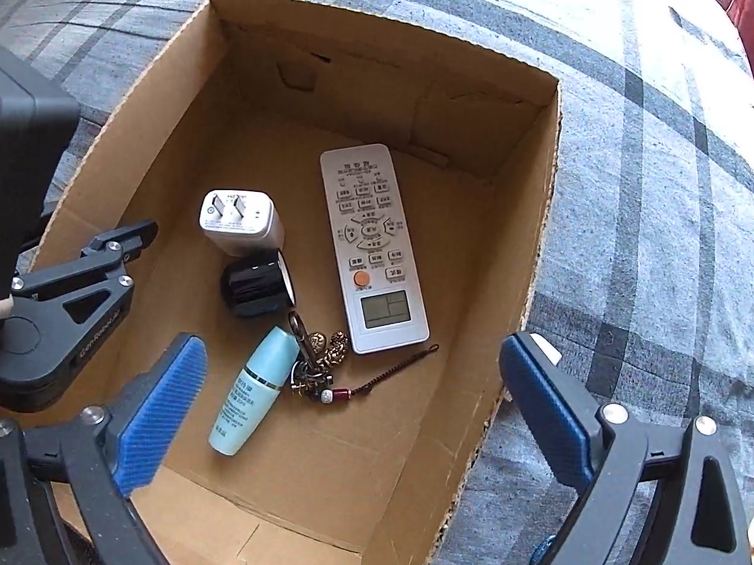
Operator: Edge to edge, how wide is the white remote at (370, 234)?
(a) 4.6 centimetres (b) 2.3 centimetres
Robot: (a)
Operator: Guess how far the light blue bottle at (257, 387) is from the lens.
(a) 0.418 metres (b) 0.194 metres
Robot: (b)
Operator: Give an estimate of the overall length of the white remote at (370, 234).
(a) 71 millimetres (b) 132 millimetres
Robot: (b)
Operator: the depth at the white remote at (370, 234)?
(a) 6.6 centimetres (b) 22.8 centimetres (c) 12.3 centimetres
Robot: (b)
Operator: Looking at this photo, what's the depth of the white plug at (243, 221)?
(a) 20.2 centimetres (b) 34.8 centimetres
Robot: (a)
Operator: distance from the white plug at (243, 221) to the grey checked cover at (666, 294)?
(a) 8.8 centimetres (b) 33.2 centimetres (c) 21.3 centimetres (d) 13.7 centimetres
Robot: (b)
